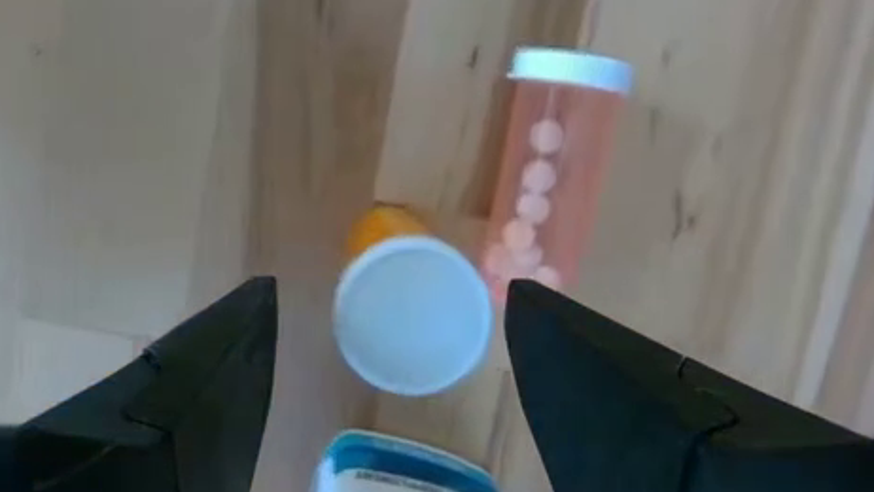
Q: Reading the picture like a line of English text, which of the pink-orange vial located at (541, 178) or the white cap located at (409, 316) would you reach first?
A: The white cap.
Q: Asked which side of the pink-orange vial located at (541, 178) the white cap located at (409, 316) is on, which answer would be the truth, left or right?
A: Left.
